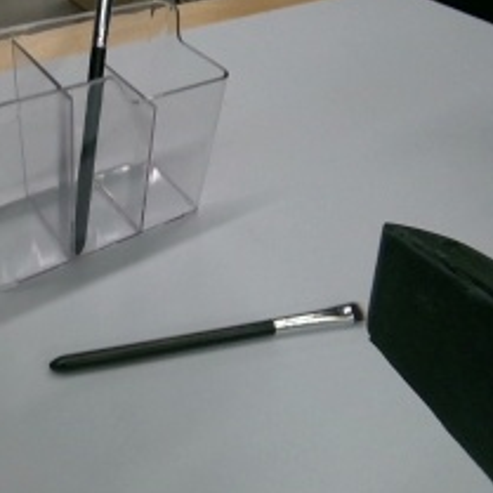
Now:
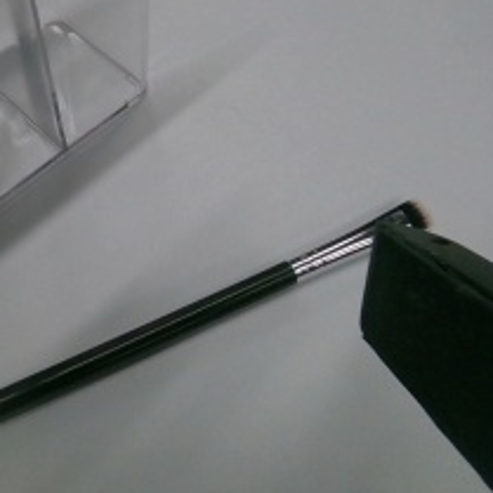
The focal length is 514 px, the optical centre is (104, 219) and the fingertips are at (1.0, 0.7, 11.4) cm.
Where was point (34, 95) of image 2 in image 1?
[130, 196]
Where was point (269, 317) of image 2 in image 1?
[253, 350]
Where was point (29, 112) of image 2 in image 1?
[123, 206]
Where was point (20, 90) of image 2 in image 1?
[122, 192]
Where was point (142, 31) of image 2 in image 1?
[200, 174]
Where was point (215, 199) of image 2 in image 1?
[230, 278]
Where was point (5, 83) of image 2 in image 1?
[113, 186]
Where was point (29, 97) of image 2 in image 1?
[127, 197]
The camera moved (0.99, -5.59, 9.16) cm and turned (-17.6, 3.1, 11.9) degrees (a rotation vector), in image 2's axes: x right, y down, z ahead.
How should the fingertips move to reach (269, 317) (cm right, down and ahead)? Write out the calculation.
Same point in image 1: (253, 350)
Lens distortion: small
Without the rotation = (253, 350) rotated by (17.6, -3.1, -11.9) degrees = (227, 160)
Disparity in y = 160 − 317 = -157 px
Pixels from centre = 160 − 219 = -59 px
Depth = (focal length × move down − pixels from centre × move ahead) ÷ disparity = (514 × (-5.59) − (-59) × 9.16) ÷ (-157) = (-2873.26 − (-540.44)) ÷ (-157) = -2332.82 ÷ (-157) = 14.9 cm
Right of the camera = (x − centre x) × depth ÷ focal length = (269 − 104) × 14.9 ÷ 514 = 4.8 cm
Down from the camera = (y − centre y) × depth ÷ focal length = (317 − 219) × 14.9 ÷ 514 = 2.8 cm
From the fingertips = (right, down, depth) − fingertips = (4.8, 2.8, 14.9) − (1.0, 0.7, 11.4) = (3.8, 2.1, 3.5) cm
Between the fingers? no
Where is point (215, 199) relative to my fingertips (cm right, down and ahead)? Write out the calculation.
Same point in image 1: (230, 278)
Lens distortion: small
Without the rotation = (230, 278) rotated by (17.6, -3.1, -11.9) degrees = (196, 95)
Disparity in y = 95 − 199 = -104 px
Pixels from centre = 95 − 219 = -124 px
Depth = (focal length × move down − pixels from centre × move ahead) ÷ disparity = (514 × (-5.59) − (-124) × 9.16) ÷ (-104) = (-2873.26 − (-1135.84)) ÷ (-104) = -1737.42 ÷ (-104) = 16.7 cm
Right of the camera = (x − centre x) × depth ÷ focal length = (215 − 104) × 16.7 ÷ 514 = 3.6 cm
Down from the camera = (y − centre y) × depth ÷ focal length = (199 − 219) × 16.7 ÷ 514 = -0.6 cm
From the fingertips = (right, down, depth) − fingertips = (3.6, -0.6, 16.7) − (1.0, 0.7, 11.4) = (2.6, -1.3, 5.3) cm
Between the fingers? no
